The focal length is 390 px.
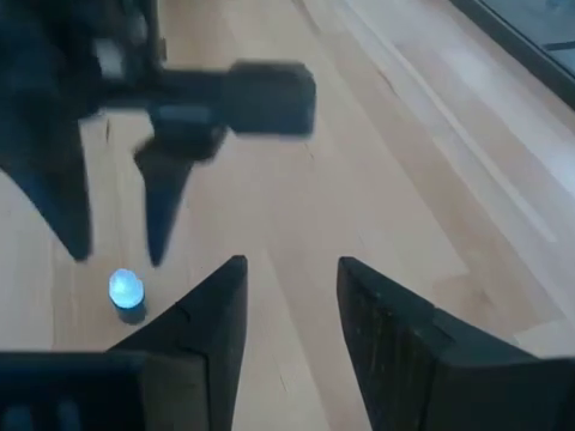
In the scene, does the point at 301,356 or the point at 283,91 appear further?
the point at 301,356

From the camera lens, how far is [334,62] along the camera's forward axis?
434mm

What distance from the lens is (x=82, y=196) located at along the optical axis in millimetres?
182

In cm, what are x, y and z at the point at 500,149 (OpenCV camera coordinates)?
(20.3, -6.4, 38.7)

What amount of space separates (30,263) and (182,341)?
23.3 centimetres

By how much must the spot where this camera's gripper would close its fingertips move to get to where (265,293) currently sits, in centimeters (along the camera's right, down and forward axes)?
(-1.7, 3.4, 14.7)

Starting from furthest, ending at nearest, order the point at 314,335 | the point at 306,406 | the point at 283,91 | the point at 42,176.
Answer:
1. the point at 314,335
2. the point at 306,406
3. the point at 42,176
4. the point at 283,91

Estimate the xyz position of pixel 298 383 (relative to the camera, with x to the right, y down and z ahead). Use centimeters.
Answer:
(0.6, 9.8, 22.7)

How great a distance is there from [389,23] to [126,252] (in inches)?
17.39

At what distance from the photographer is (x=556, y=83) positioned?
0.463 m

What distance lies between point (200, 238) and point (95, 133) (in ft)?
0.450

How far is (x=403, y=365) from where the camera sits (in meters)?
0.070

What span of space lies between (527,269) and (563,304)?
0.031 meters

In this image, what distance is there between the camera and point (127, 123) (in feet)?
1.071

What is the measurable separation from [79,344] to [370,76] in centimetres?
37.4

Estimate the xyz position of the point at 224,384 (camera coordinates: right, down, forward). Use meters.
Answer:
(-0.012, 0.032, 0.074)

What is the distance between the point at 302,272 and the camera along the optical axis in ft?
0.889

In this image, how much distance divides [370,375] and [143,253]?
0.686 feet

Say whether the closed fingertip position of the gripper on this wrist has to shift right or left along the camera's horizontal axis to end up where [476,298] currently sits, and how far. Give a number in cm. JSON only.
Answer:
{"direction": "right", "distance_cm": 12.9}

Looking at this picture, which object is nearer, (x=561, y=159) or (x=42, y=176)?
(x=42, y=176)

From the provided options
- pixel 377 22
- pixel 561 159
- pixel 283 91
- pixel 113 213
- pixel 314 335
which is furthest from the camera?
pixel 377 22

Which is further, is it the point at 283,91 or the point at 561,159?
the point at 561,159

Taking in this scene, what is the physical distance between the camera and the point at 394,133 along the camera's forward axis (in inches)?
14.79

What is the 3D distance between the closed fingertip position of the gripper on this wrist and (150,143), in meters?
0.090

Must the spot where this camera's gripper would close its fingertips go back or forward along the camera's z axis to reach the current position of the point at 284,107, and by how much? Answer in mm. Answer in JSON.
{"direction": "forward", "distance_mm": 33}

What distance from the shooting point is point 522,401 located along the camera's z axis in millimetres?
44

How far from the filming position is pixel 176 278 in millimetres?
252
